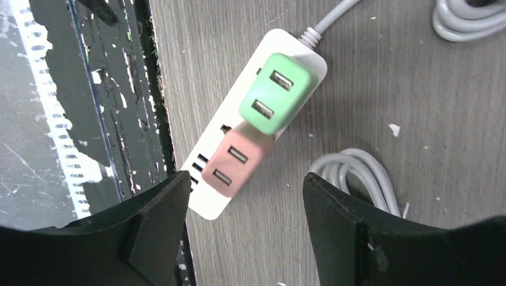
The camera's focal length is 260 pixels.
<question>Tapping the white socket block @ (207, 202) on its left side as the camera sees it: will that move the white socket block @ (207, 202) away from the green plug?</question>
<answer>No.</answer>
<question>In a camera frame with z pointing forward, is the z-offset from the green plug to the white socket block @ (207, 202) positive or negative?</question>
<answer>Positive.</answer>
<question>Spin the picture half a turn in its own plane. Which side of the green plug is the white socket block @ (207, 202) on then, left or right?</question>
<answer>Right.</answer>
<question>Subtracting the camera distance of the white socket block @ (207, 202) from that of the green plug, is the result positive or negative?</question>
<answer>Negative.</answer>
